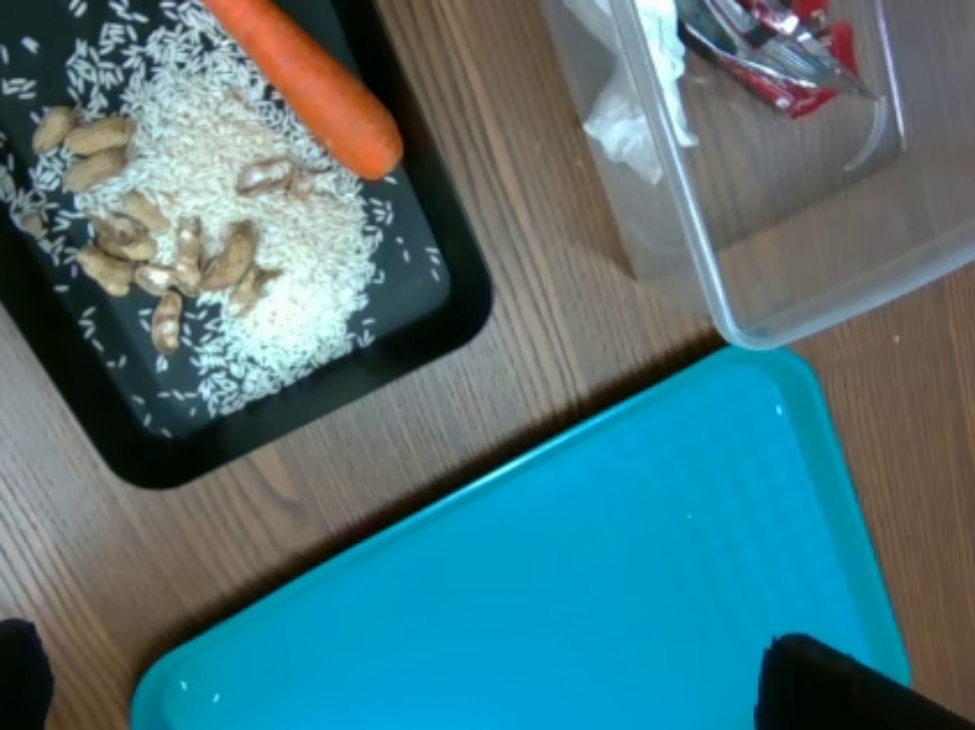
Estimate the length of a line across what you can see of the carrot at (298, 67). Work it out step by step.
Actual size ≈ 2.4 cm
Endpoints: (277, 87), (322, 47)
Size in pixels = √((322 − 277)² + (87 − 47)²) = 60 px
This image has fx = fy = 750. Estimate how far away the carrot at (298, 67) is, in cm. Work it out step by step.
Distance from the camera = focal length × actual size ÷ size in pixels = 750 × 2.4 ÷ 60 = 30.0 cm
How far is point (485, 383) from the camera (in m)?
0.38
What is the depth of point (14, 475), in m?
0.35
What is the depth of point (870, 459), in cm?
43.8
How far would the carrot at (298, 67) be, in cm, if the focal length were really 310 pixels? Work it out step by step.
Distance from the camera = focal length × actual size ÷ size in pixels = 310 × 2.4 ÷ 60 = 12.4 cm
